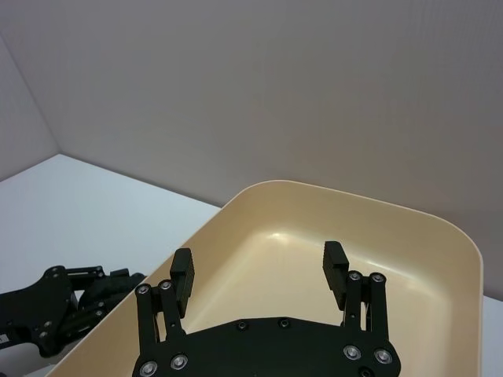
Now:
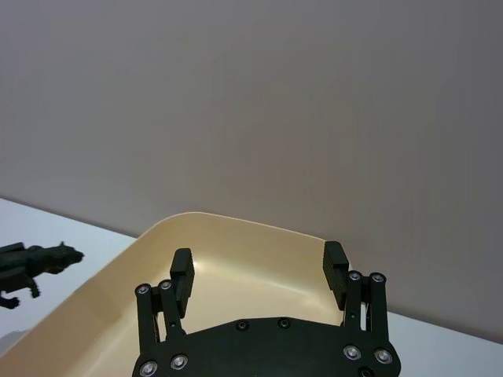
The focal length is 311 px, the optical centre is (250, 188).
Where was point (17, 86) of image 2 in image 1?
[96, 51]
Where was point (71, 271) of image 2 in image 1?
[152, 238]
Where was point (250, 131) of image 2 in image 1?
[355, 86]
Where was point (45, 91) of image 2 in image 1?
[123, 55]
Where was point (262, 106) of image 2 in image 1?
[374, 54]
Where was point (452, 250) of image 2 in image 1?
out of view
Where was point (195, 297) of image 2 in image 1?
[279, 271]
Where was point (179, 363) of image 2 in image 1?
on the gripper
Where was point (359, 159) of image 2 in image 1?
out of view
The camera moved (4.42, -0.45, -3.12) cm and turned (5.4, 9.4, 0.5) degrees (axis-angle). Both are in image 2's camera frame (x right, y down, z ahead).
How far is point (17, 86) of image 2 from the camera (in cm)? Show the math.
Same point in image 1: (96, 51)
Lens distortion: small
Corrected for the turn = (96, 51) rotated by (-5.4, -9.4, -0.5) degrees = (33, 75)
Disparity in x = 33 - 17 = 16 px
Pixels from centre = 33 - 250 = -217 px
Depth = (focal length × move right - pixels from centre × move ahead) / disparity = (311 × 4.42 - (-217) × (-3.12)) / 16 = (1374.62 - 677.04) / 16 = 697.58 / 16 = 43.6 cm
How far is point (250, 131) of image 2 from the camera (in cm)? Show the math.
Same point in image 1: (355, 86)
Lens distortion: small
Corrected for the turn = (355, 86) rotated by (-5.4, -9.4, -0.5) degrees = (298, 120)
Disparity in x = 298 - 250 = 48 px
Pixels from centre = 298 - 250 = 48 px
Depth = (focal length × move right - pixels from centre × move ahead) / disparity = (311 × 4.42 - 48 × (-3.12)) / 48 = (1374.62 - (-149.76)) / 48 = 1524.38 / 48 = 31.8 cm
